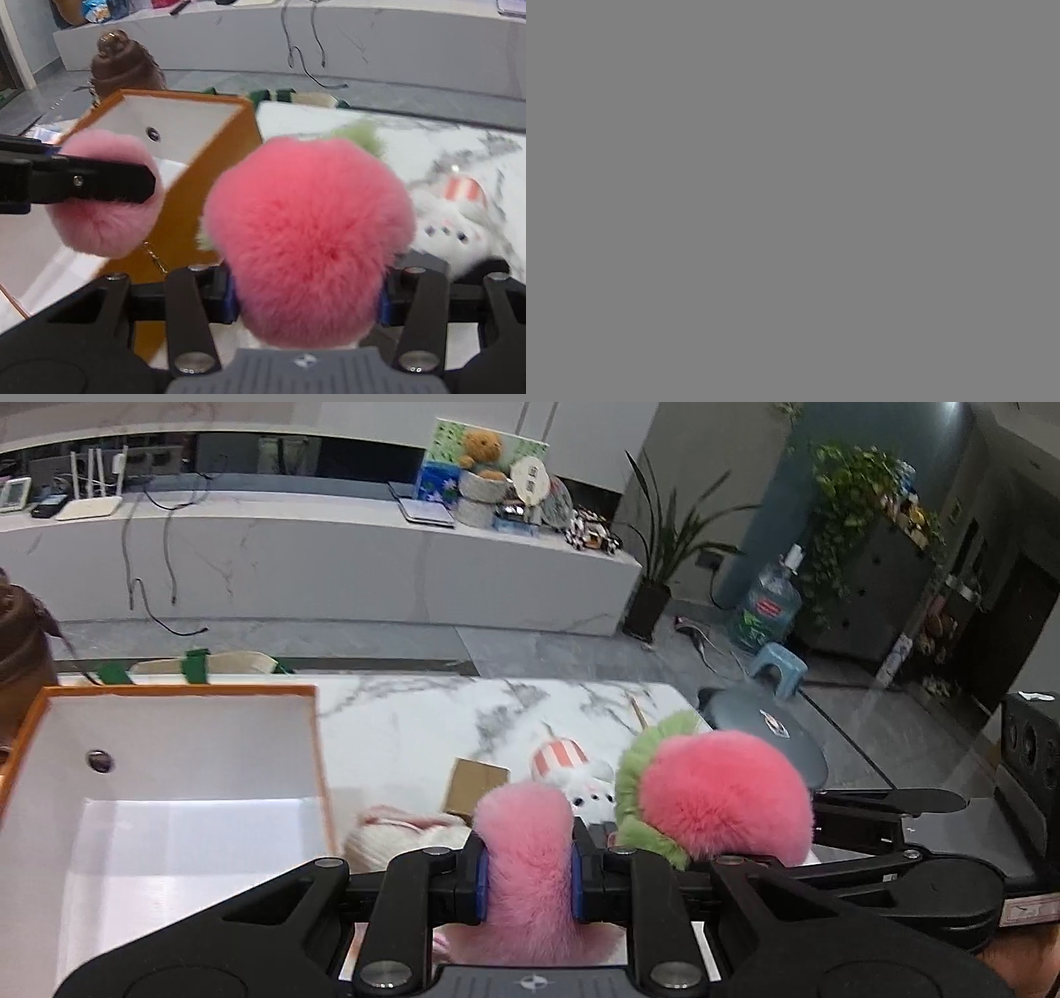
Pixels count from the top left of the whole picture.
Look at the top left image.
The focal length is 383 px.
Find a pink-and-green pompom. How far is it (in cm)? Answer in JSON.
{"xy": [308, 226], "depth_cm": 9.7}
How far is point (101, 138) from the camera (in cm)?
16.1
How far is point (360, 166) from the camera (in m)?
0.109
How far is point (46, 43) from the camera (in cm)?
217.2
